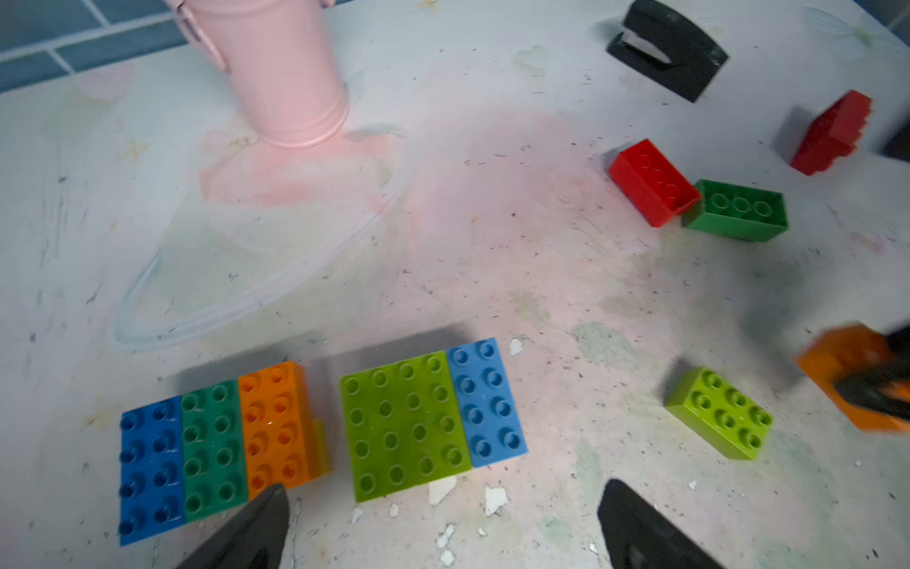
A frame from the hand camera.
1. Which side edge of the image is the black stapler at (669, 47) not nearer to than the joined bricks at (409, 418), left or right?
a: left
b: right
a
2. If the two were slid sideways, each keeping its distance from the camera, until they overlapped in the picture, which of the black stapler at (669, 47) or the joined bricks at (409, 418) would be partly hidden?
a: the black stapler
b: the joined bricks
a
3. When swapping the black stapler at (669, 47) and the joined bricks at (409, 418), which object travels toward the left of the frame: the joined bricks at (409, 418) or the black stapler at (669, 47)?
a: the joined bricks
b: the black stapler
b
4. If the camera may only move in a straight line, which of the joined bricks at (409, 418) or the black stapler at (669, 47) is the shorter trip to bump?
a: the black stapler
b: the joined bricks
b
